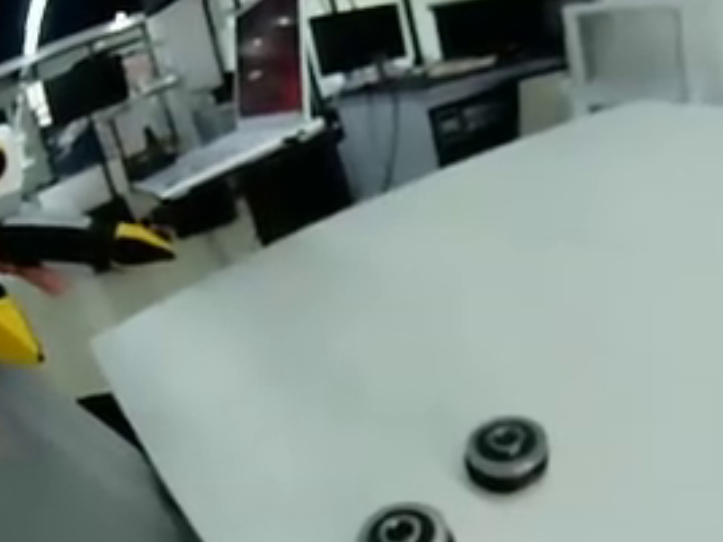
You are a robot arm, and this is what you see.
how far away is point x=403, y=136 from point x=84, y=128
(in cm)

241.6 centimeters

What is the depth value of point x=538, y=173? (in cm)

75.7 centimeters

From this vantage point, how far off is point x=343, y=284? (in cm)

55.9 centimeters

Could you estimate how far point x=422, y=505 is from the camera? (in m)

0.248 meters

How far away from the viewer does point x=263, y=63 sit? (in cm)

93.7 centimeters

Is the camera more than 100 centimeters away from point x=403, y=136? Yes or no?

Yes

